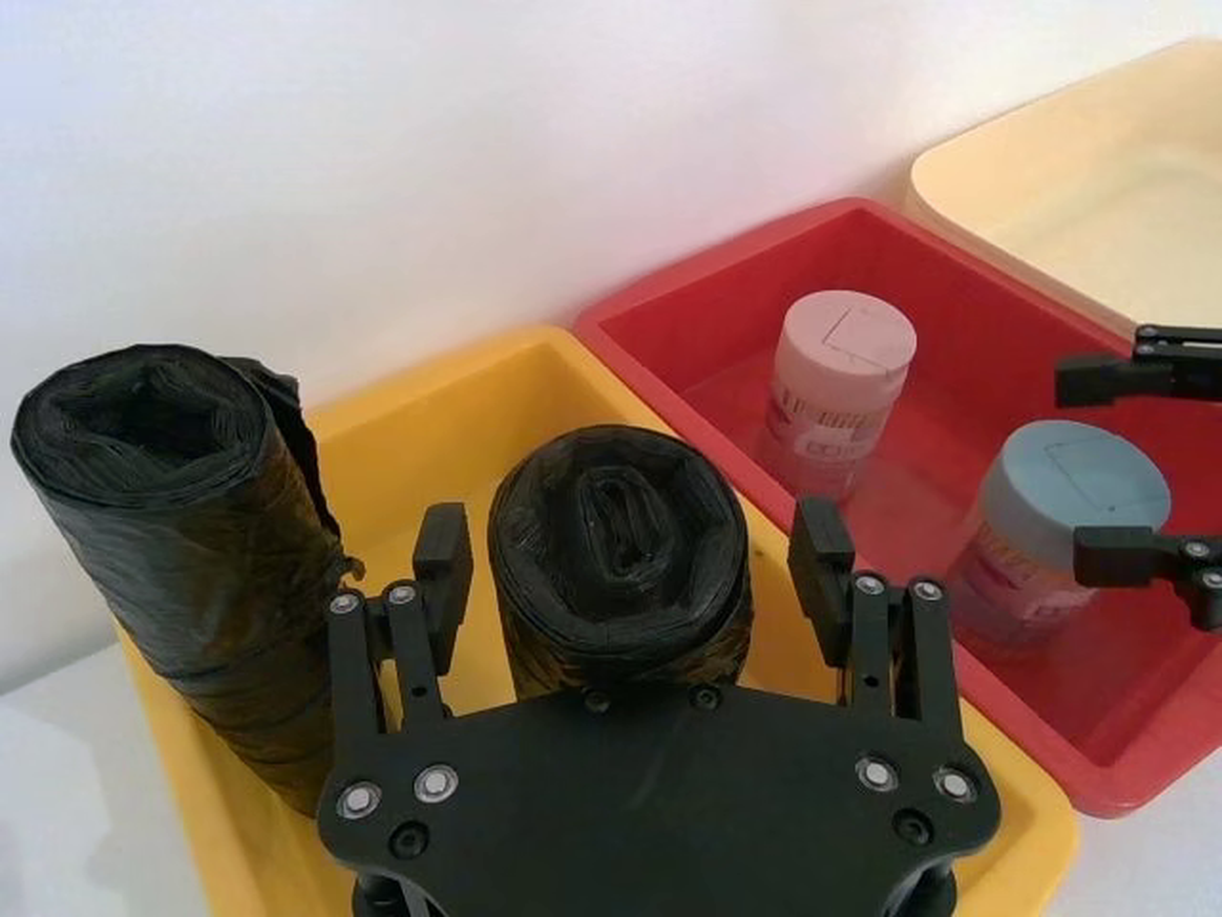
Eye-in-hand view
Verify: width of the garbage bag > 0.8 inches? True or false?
true
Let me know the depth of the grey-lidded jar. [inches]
9.1 inches
